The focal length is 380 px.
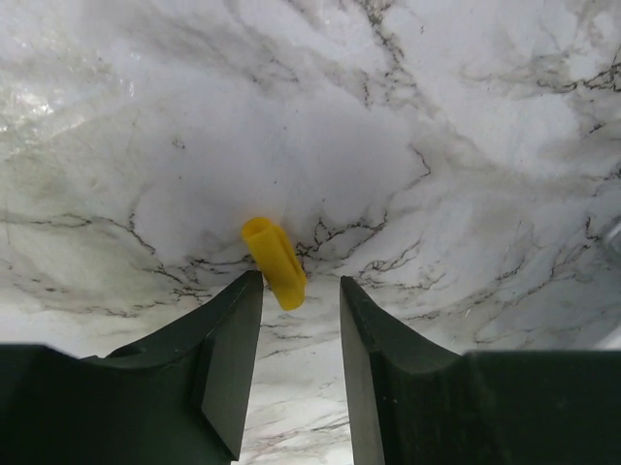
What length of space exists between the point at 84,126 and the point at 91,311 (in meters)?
0.07

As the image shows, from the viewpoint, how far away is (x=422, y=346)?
0.08 metres

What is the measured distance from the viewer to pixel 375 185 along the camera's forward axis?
14.5 cm

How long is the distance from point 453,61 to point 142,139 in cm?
10.2

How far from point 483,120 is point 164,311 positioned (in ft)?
0.47

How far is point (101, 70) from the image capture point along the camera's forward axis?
3.78 inches

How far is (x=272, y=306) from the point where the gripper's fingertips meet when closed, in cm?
2.4

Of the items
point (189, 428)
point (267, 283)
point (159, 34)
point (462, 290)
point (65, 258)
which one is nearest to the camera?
point (189, 428)

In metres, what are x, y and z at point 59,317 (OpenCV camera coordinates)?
(-0.091, 0.029, 0.135)

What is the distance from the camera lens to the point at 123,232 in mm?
124

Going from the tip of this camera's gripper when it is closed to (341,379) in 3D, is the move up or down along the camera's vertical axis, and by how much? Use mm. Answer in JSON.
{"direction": "down", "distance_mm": 64}

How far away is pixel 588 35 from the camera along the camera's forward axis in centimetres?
13.7

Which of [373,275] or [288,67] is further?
[373,275]

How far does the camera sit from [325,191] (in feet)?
0.46

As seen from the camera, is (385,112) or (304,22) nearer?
(304,22)

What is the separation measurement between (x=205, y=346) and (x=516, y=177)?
0.15m

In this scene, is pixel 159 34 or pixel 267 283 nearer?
pixel 159 34

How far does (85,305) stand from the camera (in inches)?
5.33

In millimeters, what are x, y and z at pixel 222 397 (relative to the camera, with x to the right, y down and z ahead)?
(-21, 37, 87)

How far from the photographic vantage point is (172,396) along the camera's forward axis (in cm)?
5.8

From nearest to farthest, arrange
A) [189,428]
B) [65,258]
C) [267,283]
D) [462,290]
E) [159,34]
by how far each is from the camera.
1. [189,428]
2. [159,34]
3. [65,258]
4. [267,283]
5. [462,290]

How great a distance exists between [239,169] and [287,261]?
0.04 m

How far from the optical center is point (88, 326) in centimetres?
14.1

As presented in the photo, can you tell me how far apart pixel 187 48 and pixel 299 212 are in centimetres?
6.5

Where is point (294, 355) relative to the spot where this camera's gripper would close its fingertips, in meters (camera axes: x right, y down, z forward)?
(-0.003, 0.041, 0.042)

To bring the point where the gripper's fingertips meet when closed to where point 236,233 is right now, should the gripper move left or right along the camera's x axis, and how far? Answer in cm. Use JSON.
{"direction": "left", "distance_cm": 2.2}

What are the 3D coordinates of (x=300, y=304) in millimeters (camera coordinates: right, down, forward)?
(-5, 28, 160)
